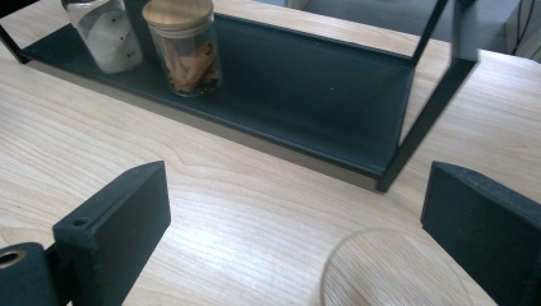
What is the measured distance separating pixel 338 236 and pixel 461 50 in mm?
150

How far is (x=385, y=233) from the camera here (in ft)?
0.691

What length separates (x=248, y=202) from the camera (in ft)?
0.786

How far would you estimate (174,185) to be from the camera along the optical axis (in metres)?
0.250

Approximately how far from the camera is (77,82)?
33.8 cm

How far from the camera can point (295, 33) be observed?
1.246 feet

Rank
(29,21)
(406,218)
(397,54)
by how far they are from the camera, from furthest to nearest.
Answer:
(29,21) → (397,54) → (406,218)

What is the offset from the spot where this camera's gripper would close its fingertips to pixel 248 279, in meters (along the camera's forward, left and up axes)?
(0.087, 0.025, -0.085)

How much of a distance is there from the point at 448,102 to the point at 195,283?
8.09 inches

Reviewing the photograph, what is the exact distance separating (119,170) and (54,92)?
159mm

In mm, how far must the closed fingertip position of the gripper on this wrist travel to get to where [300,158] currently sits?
157

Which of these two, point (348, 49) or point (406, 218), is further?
point (348, 49)

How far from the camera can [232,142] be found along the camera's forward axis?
281 millimetres

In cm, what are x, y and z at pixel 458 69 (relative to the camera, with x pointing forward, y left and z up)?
(14.8, -10.1, 4.5)

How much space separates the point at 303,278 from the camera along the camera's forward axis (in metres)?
0.201

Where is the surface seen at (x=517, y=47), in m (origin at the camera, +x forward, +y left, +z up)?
(1.335, -1.194, 0.510)

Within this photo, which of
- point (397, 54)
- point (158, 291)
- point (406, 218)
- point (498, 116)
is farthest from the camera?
point (397, 54)

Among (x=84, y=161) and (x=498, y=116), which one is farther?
(x=498, y=116)

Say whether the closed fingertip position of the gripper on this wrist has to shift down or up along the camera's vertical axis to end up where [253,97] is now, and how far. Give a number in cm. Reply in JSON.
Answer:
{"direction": "up", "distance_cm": 6.8}

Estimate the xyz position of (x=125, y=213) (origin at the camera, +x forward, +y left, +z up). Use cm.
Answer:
(6.8, 3.5, -1.5)

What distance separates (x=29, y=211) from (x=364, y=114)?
1.062ft

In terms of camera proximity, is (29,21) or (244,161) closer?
(244,161)

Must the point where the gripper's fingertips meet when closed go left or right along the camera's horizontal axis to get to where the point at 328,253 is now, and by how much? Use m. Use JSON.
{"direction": "right", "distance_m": 0.036}

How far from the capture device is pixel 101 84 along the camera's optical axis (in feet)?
1.101

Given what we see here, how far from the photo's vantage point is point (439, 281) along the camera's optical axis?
0.192m

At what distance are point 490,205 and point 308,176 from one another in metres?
0.188
